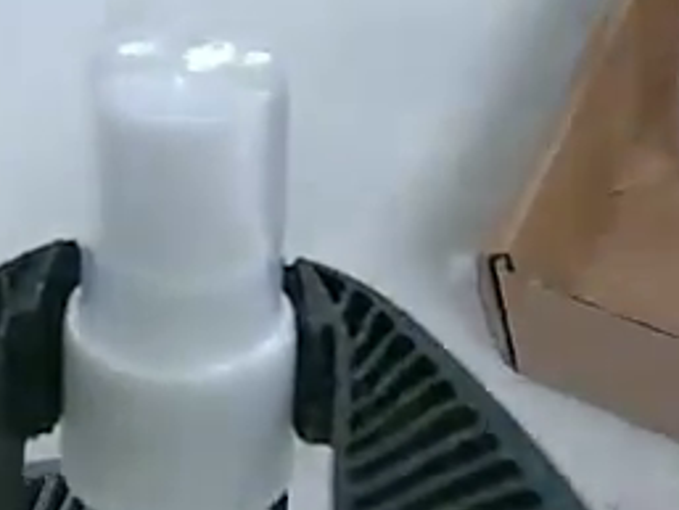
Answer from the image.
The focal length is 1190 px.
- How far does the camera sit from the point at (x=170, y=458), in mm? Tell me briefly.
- The point at (x=170, y=458) lies at roughly 126 millimeters from the camera.
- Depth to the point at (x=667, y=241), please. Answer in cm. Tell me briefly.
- In this image, the depth of the point at (x=667, y=241) is roughly 29.3 centimeters.
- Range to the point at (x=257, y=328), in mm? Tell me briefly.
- The point at (x=257, y=328) appears at a camera distance of 125 millimeters.
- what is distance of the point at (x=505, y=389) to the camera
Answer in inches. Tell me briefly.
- The point at (x=505, y=389) appears at a camera distance of 11.0 inches.
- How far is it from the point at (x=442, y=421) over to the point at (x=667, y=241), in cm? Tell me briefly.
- A string stretched from the point at (x=442, y=421) to the point at (x=667, y=241) would measure 19.7 centimeters.
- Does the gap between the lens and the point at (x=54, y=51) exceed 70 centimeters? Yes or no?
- no
